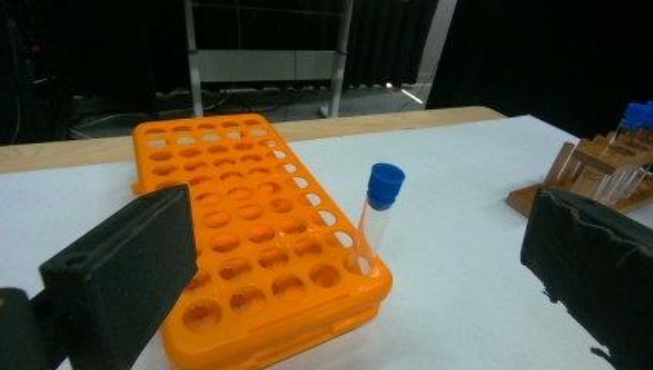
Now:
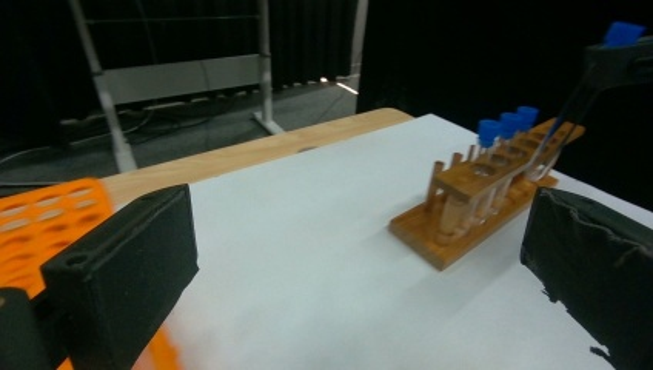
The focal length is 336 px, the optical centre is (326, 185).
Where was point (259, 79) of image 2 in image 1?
[332, 75]
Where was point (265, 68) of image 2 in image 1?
[340, 65]
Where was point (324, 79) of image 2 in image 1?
[389, 84]
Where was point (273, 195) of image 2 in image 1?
[394, 158]
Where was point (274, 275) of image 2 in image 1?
[409, 218]
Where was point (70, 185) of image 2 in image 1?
[242, 117]
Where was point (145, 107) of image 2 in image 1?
[222, 89]
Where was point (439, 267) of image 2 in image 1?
hidden
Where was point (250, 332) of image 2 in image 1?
[397, 255]
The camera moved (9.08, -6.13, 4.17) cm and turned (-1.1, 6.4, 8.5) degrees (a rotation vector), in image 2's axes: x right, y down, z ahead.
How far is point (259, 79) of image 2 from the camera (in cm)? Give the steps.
Same point in image 1: (332, 75)
Lens distortion: small
With the camera's turn undone = (332, 75) rotated by (1.1, -6.4, -8.5) degrees = (277, 70)
Parallax in x = 277 - 259 = 18 px
Pixels from centre = 277 - 326 = -49 px
Depth = (focal length * move right - pixels from centre * move ahead) / parallax = (336 * 9.08 - (-49) * 4.17) / 18 = (3050.88 - (-204.33)) / 18 = 3255.21 / 18 = 180.8 cm
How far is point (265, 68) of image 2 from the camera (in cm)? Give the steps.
Same point in image 1: (340, 65)
Lens distortion: small
With the camera's turn undone = (340, 65) rotated by (1.1, -6.4, -8.5) degrees = (284, 59)
Parallax in x = 284 - 265 = 19 px
Pixels from centre = 284 - 326 = -42 px
Depth = (focal length * move right - pixels from centre * move ahead) / parallax = (336 * 9.08 - (-42) * 4.17) / 19 = (3050.88 - (-175.14)) / 19 = 3226.02 / 19 = 169.8 cm
